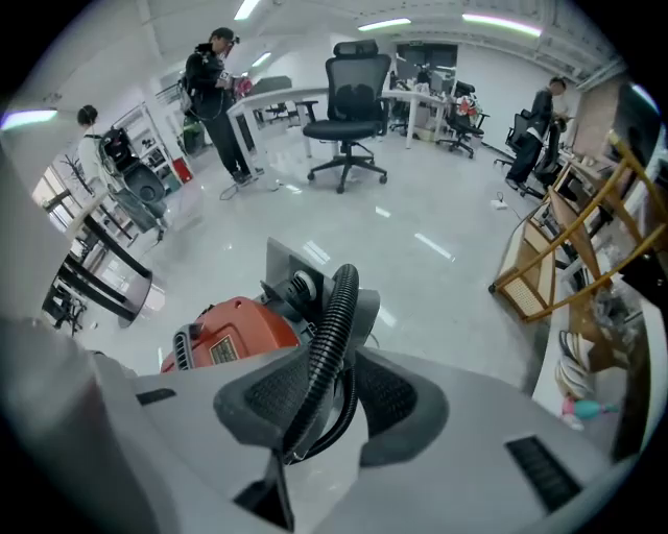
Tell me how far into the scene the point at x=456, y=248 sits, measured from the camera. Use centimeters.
~75.4 cm.
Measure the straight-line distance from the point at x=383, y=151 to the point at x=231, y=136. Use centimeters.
~172.7 cm.
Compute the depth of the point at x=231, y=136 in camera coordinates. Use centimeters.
~109.0 cm.
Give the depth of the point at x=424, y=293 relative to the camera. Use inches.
~25.2 in.
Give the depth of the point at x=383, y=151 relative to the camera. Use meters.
~1.667 m.
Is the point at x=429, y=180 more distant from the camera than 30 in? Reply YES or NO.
YES.
